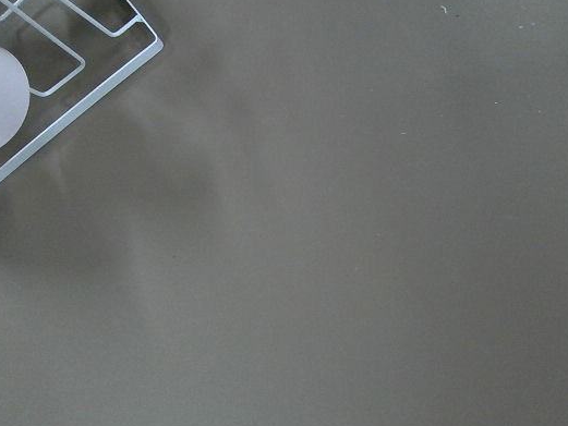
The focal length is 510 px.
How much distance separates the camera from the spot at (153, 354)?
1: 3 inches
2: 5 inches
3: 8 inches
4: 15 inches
4
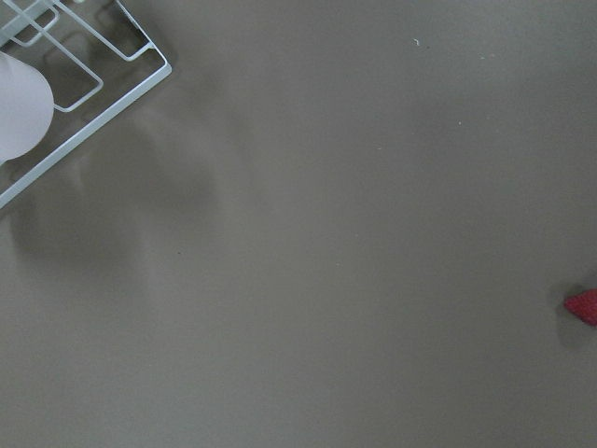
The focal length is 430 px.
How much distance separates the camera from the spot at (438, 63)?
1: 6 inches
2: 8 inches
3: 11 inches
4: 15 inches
4
